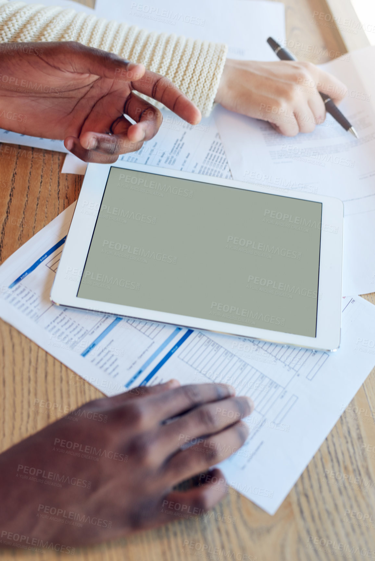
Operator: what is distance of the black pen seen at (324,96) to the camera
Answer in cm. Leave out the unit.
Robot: 52.4
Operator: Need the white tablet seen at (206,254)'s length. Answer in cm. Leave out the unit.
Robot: 22.7
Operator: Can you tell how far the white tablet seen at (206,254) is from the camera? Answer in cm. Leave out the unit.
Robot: 42.9
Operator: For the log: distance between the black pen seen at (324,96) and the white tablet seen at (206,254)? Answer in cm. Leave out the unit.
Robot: 22.6
